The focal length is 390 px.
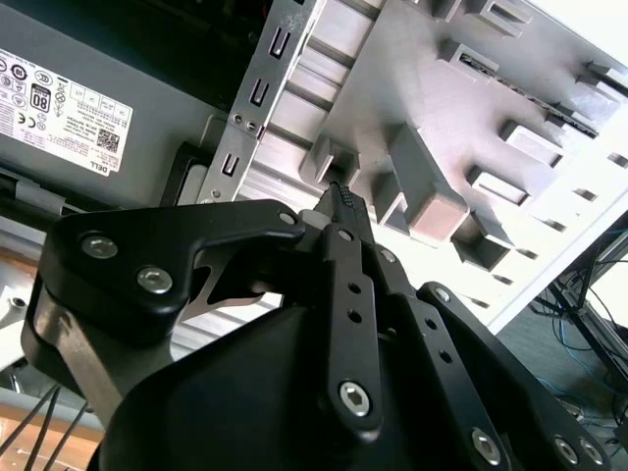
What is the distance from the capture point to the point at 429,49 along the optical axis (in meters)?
0.305

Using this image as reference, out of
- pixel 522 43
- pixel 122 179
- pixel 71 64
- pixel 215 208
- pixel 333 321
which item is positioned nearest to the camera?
pixel 333 321

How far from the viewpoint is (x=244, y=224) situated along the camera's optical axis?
0.346ft

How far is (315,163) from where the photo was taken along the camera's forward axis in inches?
13.83

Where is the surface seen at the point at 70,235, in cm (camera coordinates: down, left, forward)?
(0.1, 4.8, 7.6)

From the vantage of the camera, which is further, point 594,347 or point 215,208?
point 594,347

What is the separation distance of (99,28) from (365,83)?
0.198 metres

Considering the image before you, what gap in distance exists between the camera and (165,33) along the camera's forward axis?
25.6 centimetres

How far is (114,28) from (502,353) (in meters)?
0.240

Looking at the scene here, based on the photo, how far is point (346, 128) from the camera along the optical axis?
34.2cm

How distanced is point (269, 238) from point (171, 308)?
40mm

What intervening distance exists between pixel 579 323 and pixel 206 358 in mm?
1274

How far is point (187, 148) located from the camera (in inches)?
7.52

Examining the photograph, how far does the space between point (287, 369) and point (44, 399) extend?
64.3cm

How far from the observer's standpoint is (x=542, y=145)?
0.333 meters

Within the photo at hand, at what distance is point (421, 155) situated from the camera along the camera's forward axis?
0.278 metres

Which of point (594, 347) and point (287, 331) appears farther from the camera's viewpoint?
point (594, 347)

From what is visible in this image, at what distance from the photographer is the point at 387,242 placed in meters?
0.410

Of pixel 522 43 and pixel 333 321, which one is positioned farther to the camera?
pixel 522 43

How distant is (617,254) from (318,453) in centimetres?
149.1

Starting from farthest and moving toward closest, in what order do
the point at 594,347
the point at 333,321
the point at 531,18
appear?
the point at 594,347 → the point at 531,18 → the point at 333,321

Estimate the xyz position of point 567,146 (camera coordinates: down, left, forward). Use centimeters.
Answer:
(-7.6, -22.5, 34.0)

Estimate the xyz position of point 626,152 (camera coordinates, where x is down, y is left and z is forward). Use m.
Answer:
(-0.073, -0.286, 0.351)
